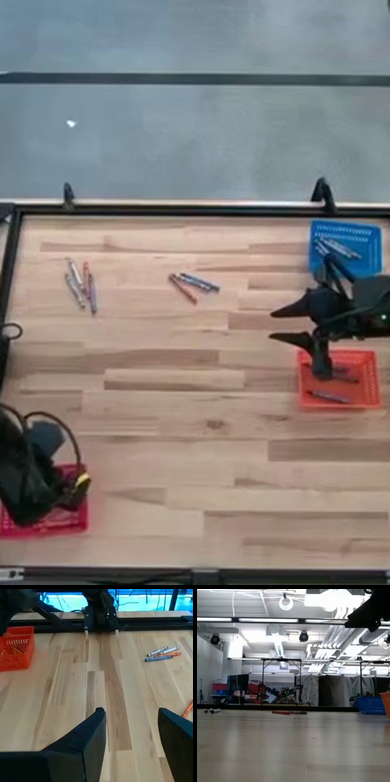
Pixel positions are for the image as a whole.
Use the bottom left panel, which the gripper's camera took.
What's the as-the-crow-flies distance from the loose crayons at column 163, row 652 to the red basket at column 7, row 649? Answer: About 478 millimeters, straight-line.
Distance from camera to the loose crayons at column 163, row 652: does it exceed 800 millimeters? Return a boolean. Answer: False
What distance separates the spot at column 175, row 709 from the camera? Answer: 366 millimeters.
Camera-to-red basket at column 7, row 649 range? Answer: The red basket at column 7, row 649 sits about 565 millimeters away.
